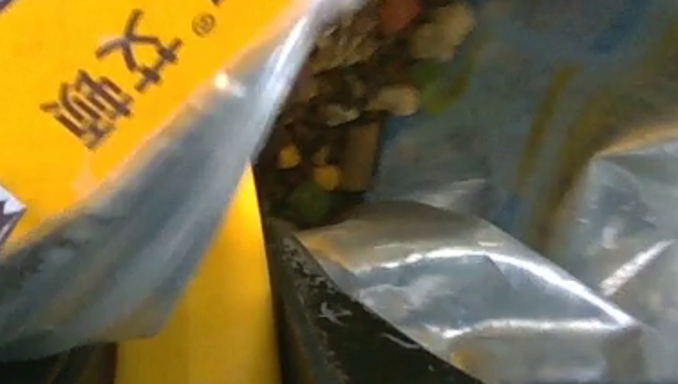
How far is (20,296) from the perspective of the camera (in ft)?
0.260

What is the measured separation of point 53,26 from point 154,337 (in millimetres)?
41

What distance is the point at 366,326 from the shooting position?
0.312 feet

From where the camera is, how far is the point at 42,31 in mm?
80

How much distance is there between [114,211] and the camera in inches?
3.16

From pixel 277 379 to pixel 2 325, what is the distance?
0.123 ft

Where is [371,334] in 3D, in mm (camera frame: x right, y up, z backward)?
(3, -16, -93)

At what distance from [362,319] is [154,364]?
2.7cm

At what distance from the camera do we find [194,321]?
0.100 m

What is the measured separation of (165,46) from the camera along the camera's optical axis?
0.078 m

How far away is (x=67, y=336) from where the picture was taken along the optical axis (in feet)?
0.274

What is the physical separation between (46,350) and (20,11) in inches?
1.46

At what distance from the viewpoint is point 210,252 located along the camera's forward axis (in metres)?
0.106

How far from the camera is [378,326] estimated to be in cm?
9.6

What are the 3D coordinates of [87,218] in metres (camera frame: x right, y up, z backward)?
(-0.026, -0.003, -0.079)

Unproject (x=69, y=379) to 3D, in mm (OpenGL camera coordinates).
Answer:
(-27, -19, -76)
